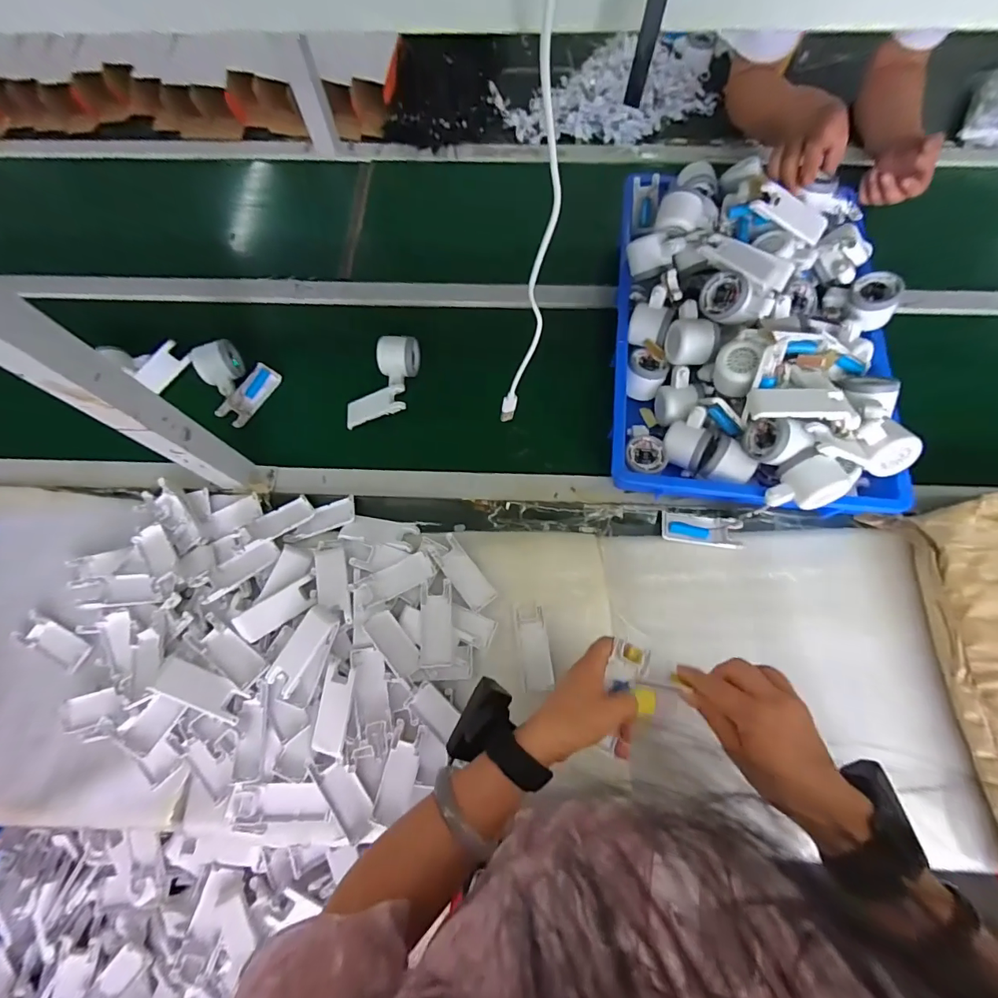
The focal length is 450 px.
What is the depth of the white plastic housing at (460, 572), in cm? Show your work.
Edges: (437, 542), (487, 606)
True size ≈ 10.6 cm
Size in pixels = √((487 − 437)² + (606 − 542)²) = 81 px
Distance = focal length × true size ÷ size in pixels = 450 × 10.6 ÷ 81 = 58.9 cm
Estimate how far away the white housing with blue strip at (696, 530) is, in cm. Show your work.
Edges: (661, 518), (741, 527)
True size ≈ 10.9 cm
Size in pixels = √((741 − 661)² + (527 − 518)²) = 81 px
Distance = focal length × true size ÷ size in pixels = 450 × 10.9 ÷ 81 = 60.6 cm
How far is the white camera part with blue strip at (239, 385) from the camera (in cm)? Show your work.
Edges: (188, 353), (265, 403)
True size ≈ 13.9 cm
Size in pixels = √((265 − 188)² + (403 − 353)²) = 92 px
Distance = focal length × true size ÷ size in pixels = 450 × 13.9 ÷ 92 = 68.0 cm
